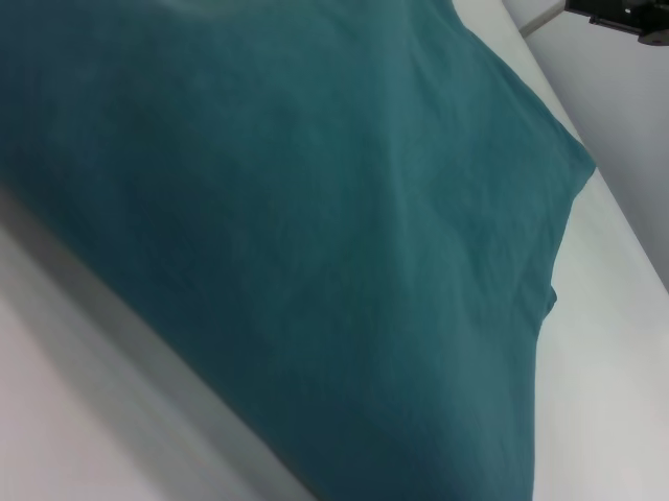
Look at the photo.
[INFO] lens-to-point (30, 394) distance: 14.6 centimeters
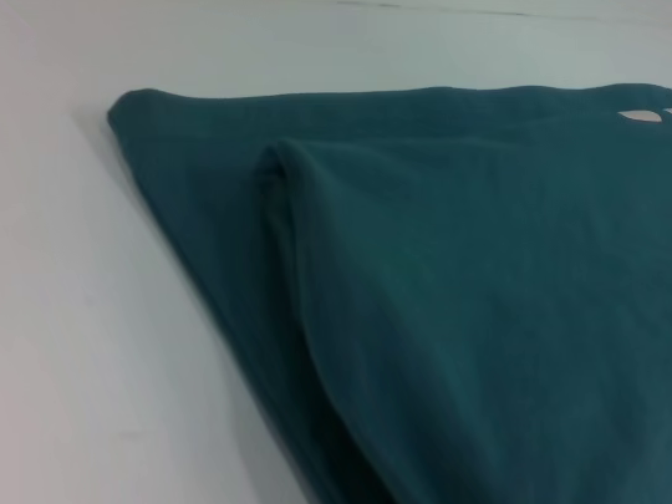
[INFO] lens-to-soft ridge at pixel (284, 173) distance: 28.0 centimeters
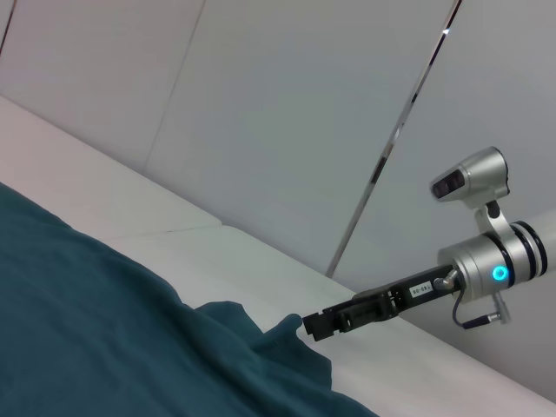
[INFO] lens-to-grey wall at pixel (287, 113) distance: 84.6 centimeters
